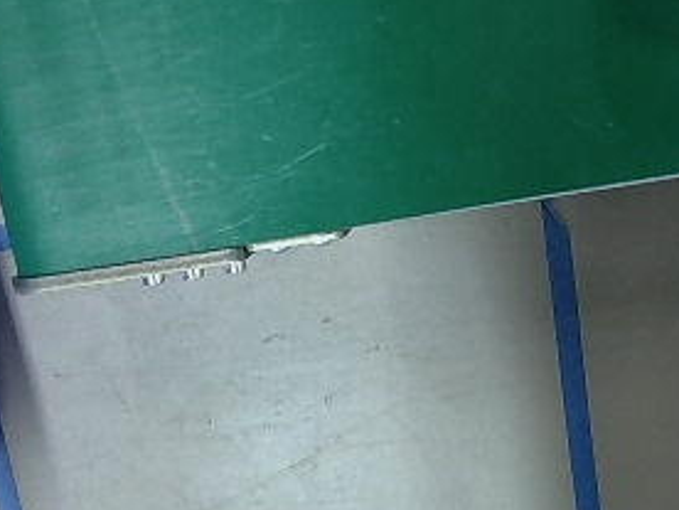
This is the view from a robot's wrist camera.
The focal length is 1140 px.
**Question:** From where this photo was taken, how far away is the surface at (x=124, y=235)?
**Answer:** 39.4 centimetres.

**Question:** how far apart the surface at (x=505, y=75) and the surface at (x=124, y=235)
**Answer:** 13.7 centimetres.

**Question:** I want to know how far the surface at (x=574, y=55) is from the camera.
**Answer:** 36.8 centimetres.

**Question:** camera to the surface at (x=505, y=75) distance pls
**Answer:** 37.1 centimetres.

**Question:** Less than 20 centimetres between the lens and the surface at (x=104, y=205)? Answer yes or no.
**Answer:** No.

